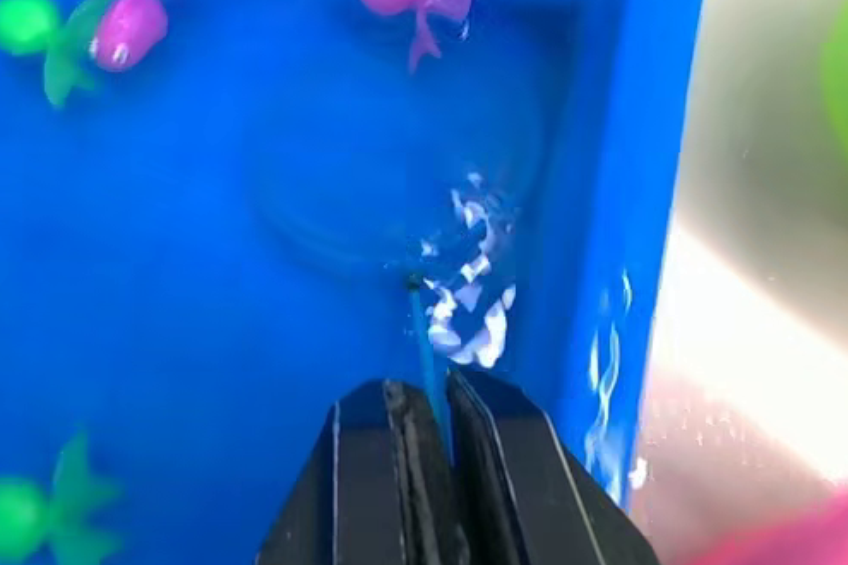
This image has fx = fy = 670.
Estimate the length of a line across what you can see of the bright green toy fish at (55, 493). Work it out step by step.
True size ≈ 2.8 cm
Edge pixels: (32, 554), (77, 436)
Size in the image = √((77 − 32)² + (554 − 436)²) = 126 px
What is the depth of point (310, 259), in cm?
16.5
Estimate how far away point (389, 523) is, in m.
0.062
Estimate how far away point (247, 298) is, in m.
0.166
